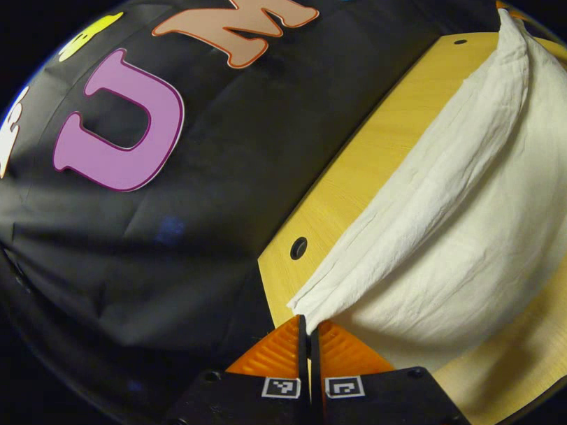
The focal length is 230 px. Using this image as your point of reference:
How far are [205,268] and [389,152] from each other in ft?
1.646

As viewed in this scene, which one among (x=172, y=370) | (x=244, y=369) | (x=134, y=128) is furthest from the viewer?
(x=172, y=370)

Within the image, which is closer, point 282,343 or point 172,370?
point 282,343

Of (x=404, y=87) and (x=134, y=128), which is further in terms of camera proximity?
(x=404, y=87)

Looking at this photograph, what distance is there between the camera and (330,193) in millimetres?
469

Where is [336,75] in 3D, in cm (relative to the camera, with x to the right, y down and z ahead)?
(11.7, -38.8, 44.7)

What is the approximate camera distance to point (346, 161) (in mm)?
485

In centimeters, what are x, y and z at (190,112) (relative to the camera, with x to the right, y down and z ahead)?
(-19.2, -22.6, 38.2)

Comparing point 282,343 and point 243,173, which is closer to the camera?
point 282,343

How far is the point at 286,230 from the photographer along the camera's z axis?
0.544 meters

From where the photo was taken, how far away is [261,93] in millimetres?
418

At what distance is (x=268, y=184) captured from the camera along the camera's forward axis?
20.07 inches

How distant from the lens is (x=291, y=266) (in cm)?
44.5

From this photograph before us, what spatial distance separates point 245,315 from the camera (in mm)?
574

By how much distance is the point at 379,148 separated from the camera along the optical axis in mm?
410

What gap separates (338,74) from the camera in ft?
1.464

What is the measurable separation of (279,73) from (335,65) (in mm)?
151

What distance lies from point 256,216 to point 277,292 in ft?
0.675

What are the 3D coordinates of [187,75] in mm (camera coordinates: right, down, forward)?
(-207, -315, 343)

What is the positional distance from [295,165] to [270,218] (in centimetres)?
15.7

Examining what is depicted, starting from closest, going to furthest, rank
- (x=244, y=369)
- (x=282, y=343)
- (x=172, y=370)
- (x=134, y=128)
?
(x=244, y=369)
(x=282, y=343)
(x=134, y=128)
(x=172, y=370)

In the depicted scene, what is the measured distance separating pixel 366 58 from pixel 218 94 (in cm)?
40.7

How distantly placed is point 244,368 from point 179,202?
436 millimetres
